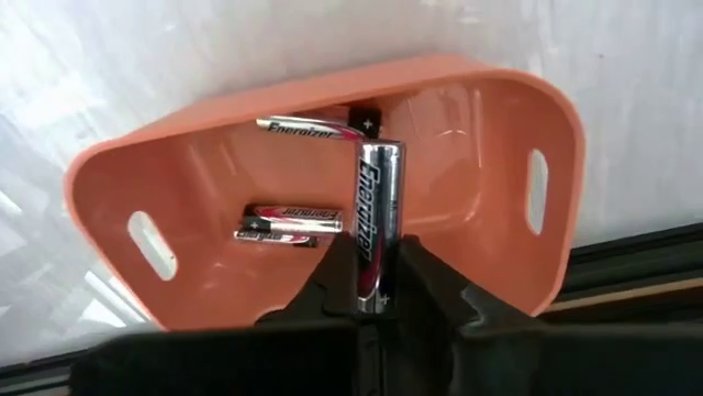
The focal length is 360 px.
What is the maximum extent of the battery near (381, 153)? (in centimetres) Just the number.

5

For the battery near (381, 153), is its width over 2.3 cm? (Y/N)

N.

From the camera's point of view, is the orange bin near (472, 113) or the battery near (381, 153) farther away?

orange bin

How much is the distance from the battery near (381, 153) to the orange bin near (472, 113)? (in centimetres) Just the number.

8

